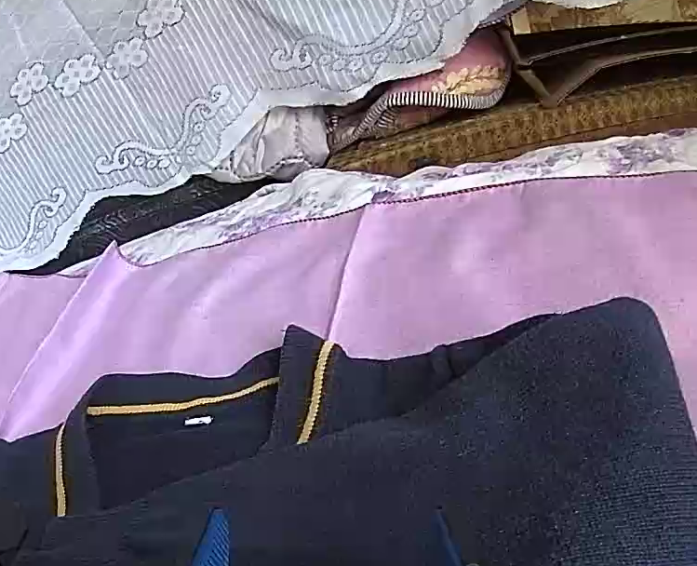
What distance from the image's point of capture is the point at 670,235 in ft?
0.784

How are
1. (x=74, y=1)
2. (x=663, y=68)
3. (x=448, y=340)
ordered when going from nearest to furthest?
(x=448, y=340) → (x=663, y=68) → (x=74, y=1)

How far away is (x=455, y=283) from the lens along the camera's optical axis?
0.906ft

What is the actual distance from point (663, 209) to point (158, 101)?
448mm

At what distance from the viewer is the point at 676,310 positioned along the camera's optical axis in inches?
8.35

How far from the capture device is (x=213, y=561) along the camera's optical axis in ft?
0.324

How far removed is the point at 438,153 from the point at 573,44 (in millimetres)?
152

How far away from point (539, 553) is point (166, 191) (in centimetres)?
52.2

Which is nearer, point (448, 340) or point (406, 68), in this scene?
point (448, 340)

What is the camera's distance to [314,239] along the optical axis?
35.1cm

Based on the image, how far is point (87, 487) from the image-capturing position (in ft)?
0.823

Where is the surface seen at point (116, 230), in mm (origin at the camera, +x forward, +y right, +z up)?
(580, -246, 62)

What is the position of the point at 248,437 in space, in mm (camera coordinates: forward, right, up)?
(257, -46, -71)

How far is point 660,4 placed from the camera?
1.239 ft

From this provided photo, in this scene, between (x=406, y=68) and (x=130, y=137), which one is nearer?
(x=406, y=68)

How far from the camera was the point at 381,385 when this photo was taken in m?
0.244

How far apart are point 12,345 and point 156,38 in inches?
12.07

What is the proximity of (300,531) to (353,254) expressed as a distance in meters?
0.188

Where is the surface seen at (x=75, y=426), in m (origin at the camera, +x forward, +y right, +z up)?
(0.278, -0.148, -0.074)

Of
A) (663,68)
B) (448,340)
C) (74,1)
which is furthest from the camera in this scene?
(74,1)

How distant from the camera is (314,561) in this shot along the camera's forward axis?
0.144 meters

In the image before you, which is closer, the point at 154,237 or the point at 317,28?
the point at 317,28

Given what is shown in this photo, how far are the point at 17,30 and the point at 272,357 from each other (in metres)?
0.473
